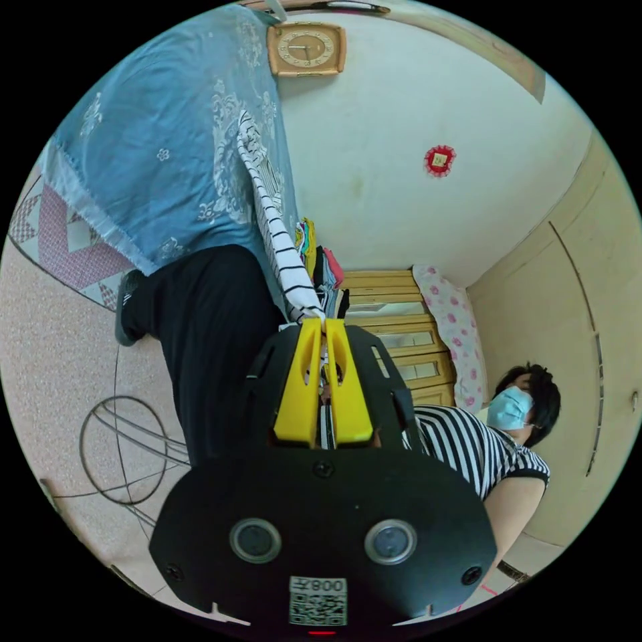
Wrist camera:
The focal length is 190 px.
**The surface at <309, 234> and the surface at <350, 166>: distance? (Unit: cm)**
I'd say 70.8 cm.

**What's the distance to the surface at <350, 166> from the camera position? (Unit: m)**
1.242 m or so.

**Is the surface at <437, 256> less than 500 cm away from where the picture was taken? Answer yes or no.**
yes

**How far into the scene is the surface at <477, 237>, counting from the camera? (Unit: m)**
1.921 m from the camera.

